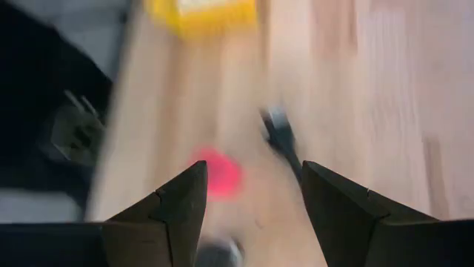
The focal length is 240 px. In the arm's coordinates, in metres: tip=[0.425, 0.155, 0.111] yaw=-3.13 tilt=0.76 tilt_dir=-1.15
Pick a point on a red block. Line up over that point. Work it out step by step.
Red block: pixel (215, 172)
Spot straight below the gripper: (293, 191)
Gap right in the picture ≈ -0.056 m
Gap up in the picture ≈ 0.014 m
Picture right, in the arm's axes = (cos(yaw), sin(yaw)) = (cos(-3.13), sin(-3.13)) = (-1.000, -0.012)
Picture up, in the arm's axes = (-sin(yaw), cos(yaw)) = (0.012, -1.000)
Move = gap right * picture right + gap up * picture up = -0.056 * (-1.000, -0.012) + 0.014 * (0.012, -1.000) = (0.056, -0.013) m
New position = tip + move = (0.425, 0.155) + (0.056, -0.013) = (0.481, 0.142) m
Distance to move = sqrt(0.056^2 + (-0.013)^2) = 0.057 m
Lined up before the move (within 0.02 m)? 0.057 >= 0.02, so no
